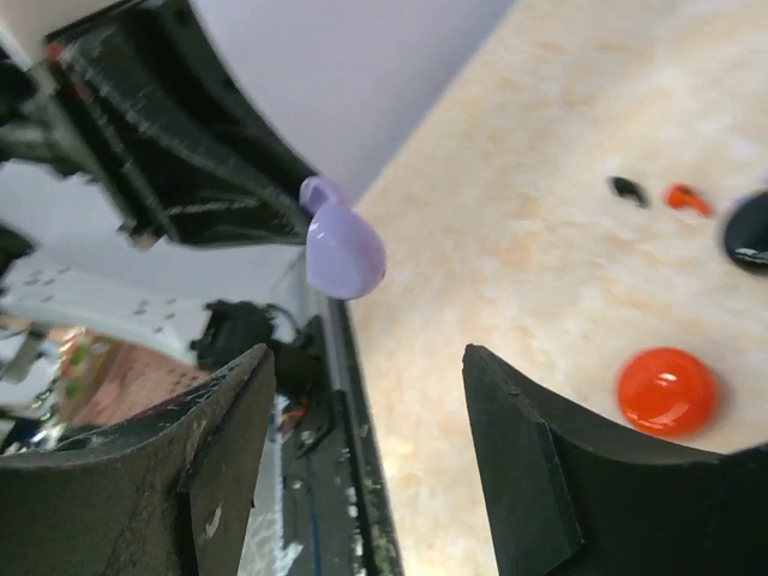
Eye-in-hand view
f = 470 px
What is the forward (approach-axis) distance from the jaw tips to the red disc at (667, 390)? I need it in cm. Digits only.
3.4
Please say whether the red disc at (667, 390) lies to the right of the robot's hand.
Yes.
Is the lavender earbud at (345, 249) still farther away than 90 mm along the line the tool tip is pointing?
No.
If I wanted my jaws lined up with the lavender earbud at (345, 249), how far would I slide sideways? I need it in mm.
left: 11
